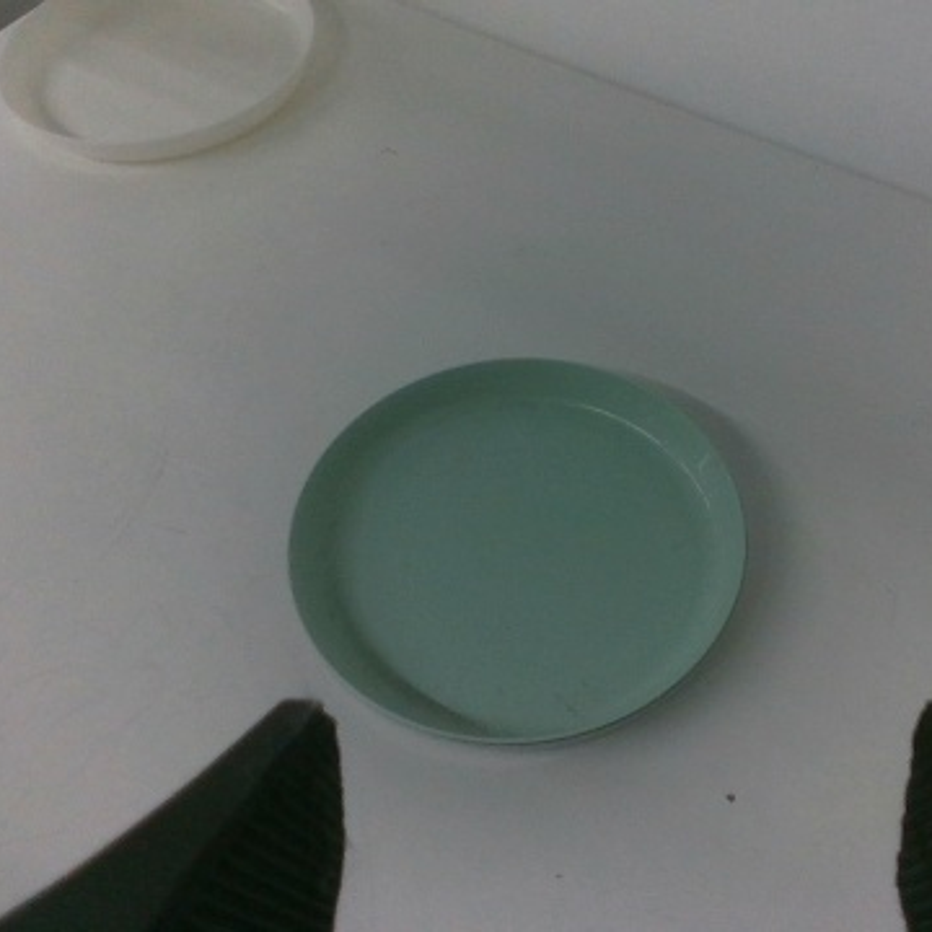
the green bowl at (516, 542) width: 0.185 m
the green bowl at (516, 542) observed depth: 0.490 m
